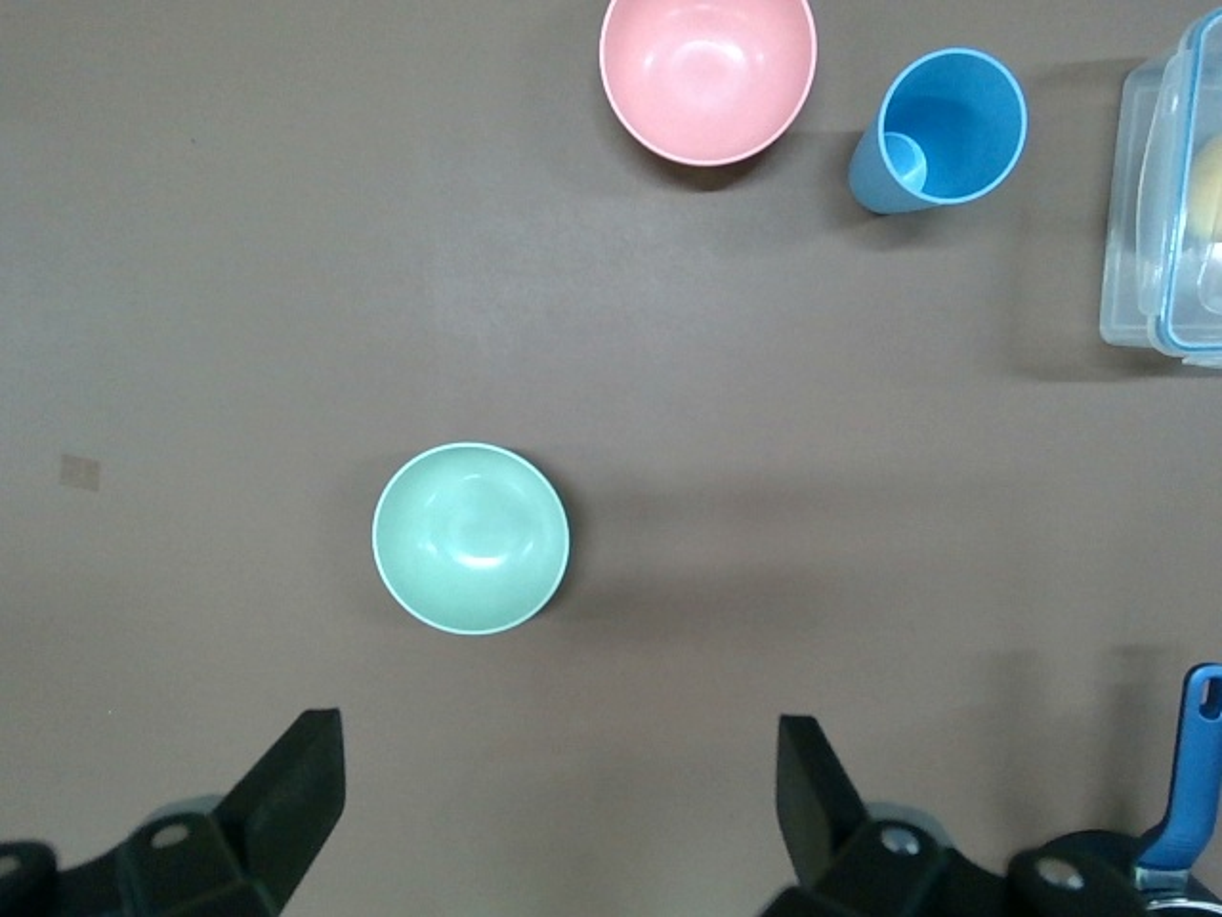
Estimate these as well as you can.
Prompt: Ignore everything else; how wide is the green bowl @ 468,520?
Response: Best guess: 13.5 centimeters.

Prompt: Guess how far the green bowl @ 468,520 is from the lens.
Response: Its depth is about 55.0 centimeters.

